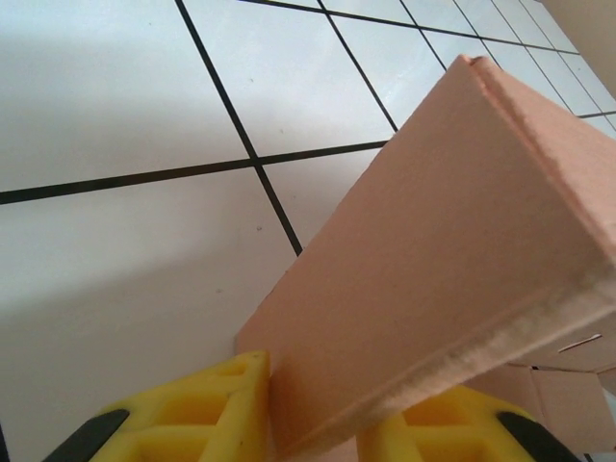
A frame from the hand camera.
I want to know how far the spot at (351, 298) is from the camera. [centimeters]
7.8
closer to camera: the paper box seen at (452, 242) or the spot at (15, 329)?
paper box seen at (452, 242)
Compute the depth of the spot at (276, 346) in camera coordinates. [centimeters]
10.1
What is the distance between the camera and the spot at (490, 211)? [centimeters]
5.4
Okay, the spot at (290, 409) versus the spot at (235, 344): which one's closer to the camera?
spot at (290, 409)
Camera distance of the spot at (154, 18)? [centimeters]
16.5
